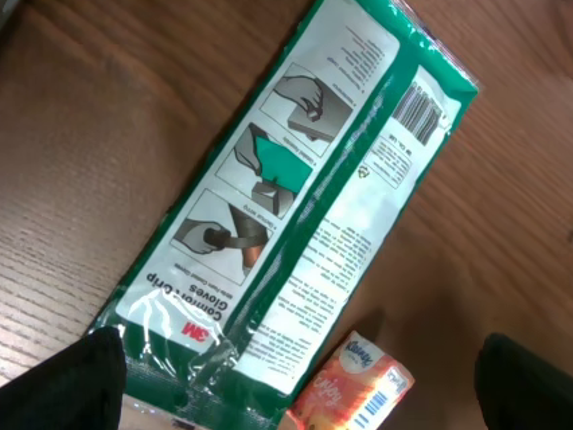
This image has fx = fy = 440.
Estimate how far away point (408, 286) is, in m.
0.332
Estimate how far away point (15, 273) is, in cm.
23.4
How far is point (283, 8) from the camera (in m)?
0.278
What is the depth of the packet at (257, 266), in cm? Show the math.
Actual size ≈ 30.2 cm
Edge pixels: (163, 408), (418, 24)
Apparent size = √((418 − 163)² + (408 − 24)²) = 461 px
Distance from the camera = focal length × actual size / apparent size = 440 × 30.2 / 461 = 28.8 cm
